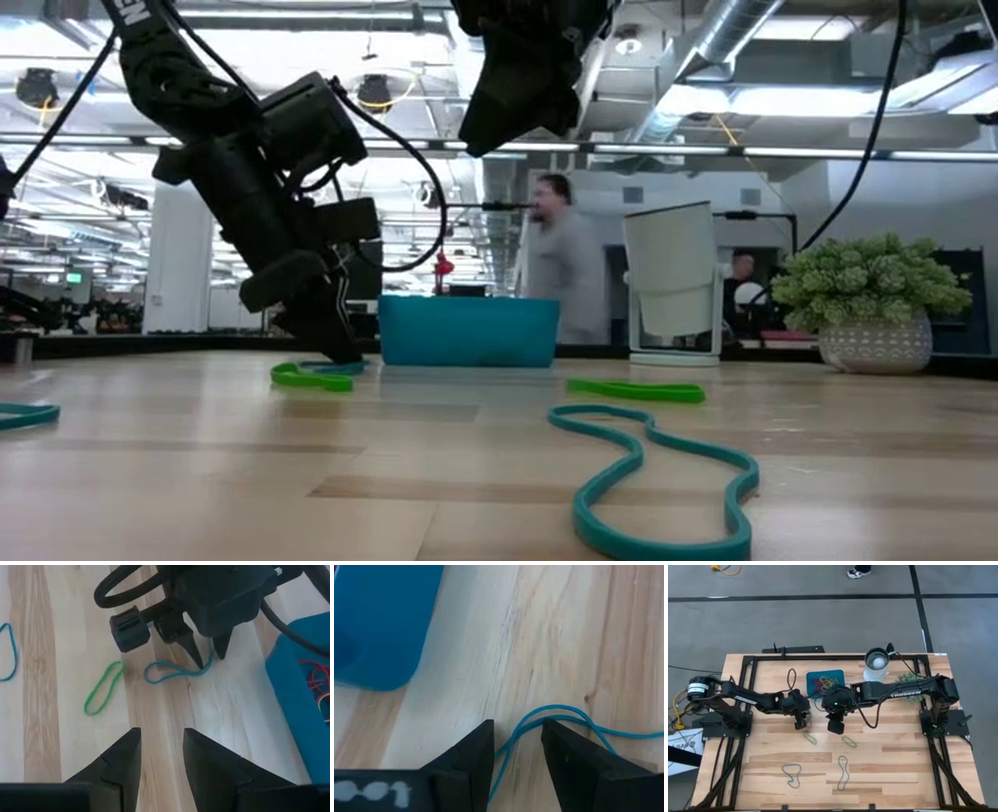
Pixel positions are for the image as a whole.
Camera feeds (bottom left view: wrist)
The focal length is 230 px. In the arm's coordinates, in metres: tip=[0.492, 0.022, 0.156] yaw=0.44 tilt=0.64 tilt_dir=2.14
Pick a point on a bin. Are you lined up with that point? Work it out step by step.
Bin: pixel (313, 709)
Where the gripper would land, going straight down: (162, 752)
Gap right in the image: about 0.136 m
Gap up in the image: about 0.035 m
Image right, in the arm's axes = (cos(yaw), sin(yaw)) = (cos(0.44), sin(0.44)) = (0.905, 0.426)
Image up, in the arm's axes = (-sin(yaw), cos(yaw)) = (-0.426, 0.905)
Move = gap right * image right + gap up * image up = 0.136 * (0.905, 0.426) + 0.035 * (-0.426, 0.905) = (0.108, 0.090) m
Target = tip + move = (0.492, 0.022) + (0.108, 0.090) = (0.600, 0.112) m
Length of the move = sqrt(0.108^2 + 0.090^2) = 0.141 m
Lined up (within 0.02 m)? 0.141 >= 0.02, so no
